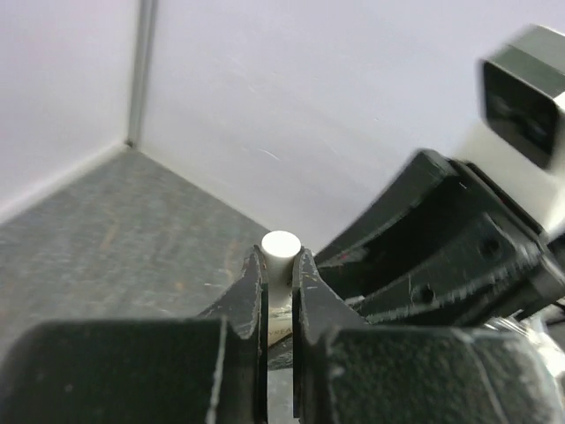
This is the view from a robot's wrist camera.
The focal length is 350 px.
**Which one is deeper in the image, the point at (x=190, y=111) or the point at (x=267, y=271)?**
the point at (x=190, y=111)

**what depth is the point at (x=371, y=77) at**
approx. 66.1 cm

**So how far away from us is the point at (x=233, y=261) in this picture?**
approx. 78.6 cm

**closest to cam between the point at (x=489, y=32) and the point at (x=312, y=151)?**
the point at (x=489, y=32)

